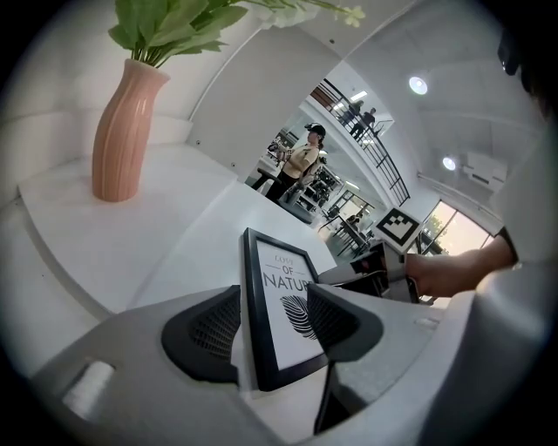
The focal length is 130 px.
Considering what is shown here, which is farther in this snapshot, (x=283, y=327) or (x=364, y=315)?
(x=283, y=327)

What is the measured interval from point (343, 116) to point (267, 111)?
4.847 metres

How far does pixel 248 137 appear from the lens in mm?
331

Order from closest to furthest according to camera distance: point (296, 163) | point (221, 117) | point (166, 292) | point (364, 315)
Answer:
point (364, 315)
point (166, 292)
point (221, 117)
point (296, 163)

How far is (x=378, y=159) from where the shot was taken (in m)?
3.860

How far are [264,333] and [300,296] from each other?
0.282 ft

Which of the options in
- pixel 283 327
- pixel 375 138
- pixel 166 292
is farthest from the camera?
pixel 375 138

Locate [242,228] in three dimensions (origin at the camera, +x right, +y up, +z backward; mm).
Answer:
(-58, -9, -224)

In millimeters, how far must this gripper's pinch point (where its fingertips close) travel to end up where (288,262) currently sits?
117

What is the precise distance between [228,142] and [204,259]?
0.345 meters

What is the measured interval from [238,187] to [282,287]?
0.915 ft

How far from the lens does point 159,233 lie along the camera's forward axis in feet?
0.368

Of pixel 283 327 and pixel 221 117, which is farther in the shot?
pixel 221 117

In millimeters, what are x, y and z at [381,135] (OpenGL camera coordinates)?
(3739, 3145, -3452)

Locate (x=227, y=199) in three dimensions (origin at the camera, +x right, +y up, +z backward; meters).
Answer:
(-0.101, 0.048, -0.257)

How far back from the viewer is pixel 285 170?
1569mm

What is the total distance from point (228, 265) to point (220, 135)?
0.364 metres

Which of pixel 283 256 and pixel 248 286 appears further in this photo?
pixel 283 256

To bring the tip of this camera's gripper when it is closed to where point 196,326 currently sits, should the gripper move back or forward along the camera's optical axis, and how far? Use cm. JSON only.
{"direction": "back", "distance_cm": 6.7}

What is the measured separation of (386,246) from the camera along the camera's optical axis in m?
0.155

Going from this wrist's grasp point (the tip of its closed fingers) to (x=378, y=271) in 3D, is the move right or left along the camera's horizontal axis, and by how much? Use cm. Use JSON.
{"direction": "right", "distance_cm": 14.6}

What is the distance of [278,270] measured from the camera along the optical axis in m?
0.195

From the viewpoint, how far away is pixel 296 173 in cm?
155.9

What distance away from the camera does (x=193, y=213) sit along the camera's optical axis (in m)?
0.165

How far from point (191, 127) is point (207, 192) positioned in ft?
0.884

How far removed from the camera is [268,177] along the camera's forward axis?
3.610 ft

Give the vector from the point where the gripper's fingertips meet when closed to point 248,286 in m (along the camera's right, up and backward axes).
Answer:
(-0.041, -0.021, -0.035)
